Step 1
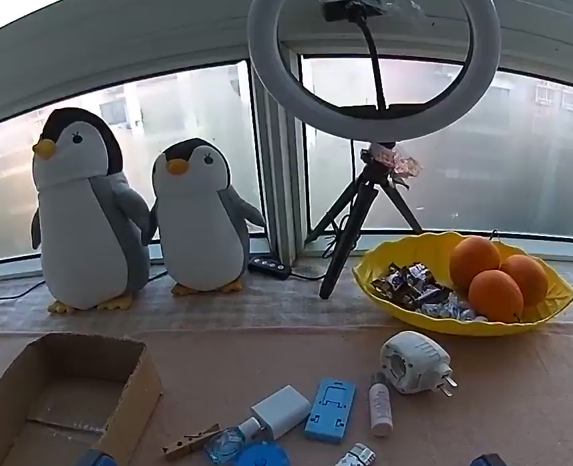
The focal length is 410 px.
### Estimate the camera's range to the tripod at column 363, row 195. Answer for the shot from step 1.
around 521 millimeters

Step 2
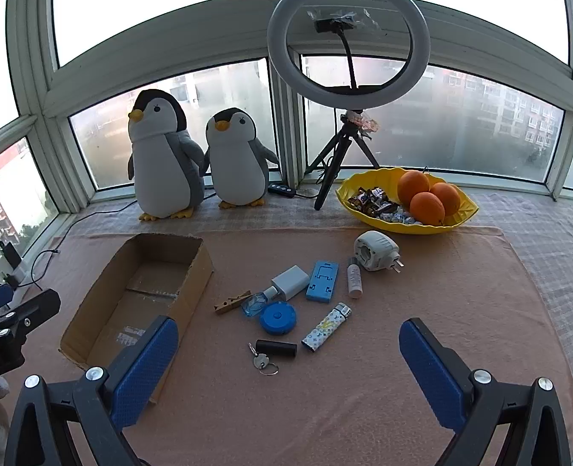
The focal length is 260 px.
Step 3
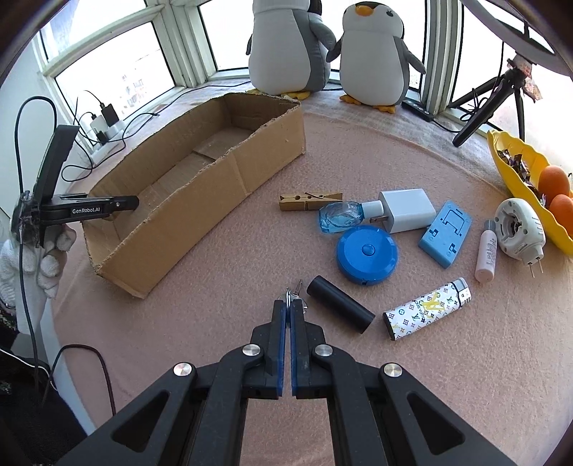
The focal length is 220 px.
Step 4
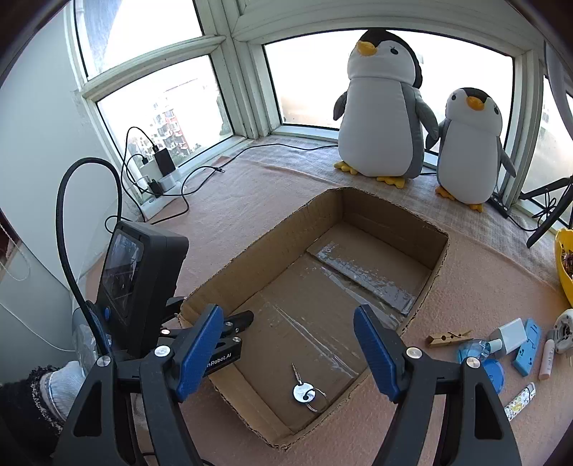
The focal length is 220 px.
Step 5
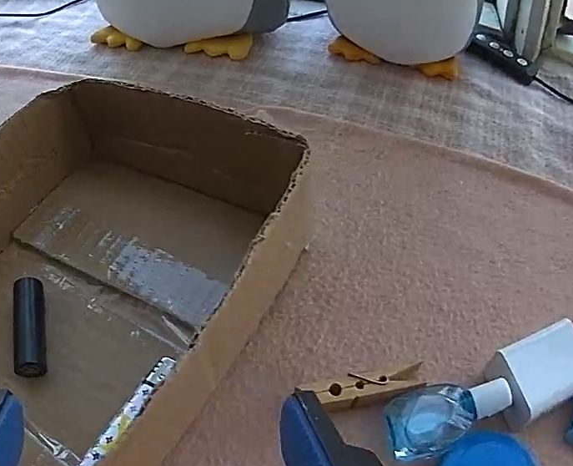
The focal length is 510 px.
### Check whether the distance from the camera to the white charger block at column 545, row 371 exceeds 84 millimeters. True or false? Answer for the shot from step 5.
true

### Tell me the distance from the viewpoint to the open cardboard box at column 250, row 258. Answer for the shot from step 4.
around 243 millimeters

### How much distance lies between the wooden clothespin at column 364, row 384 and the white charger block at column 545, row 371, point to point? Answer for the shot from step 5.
around 85 millimeters

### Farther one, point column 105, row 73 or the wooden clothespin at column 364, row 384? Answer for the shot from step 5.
point column 105, row 73

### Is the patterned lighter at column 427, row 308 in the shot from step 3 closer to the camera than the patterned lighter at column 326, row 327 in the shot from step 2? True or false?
true

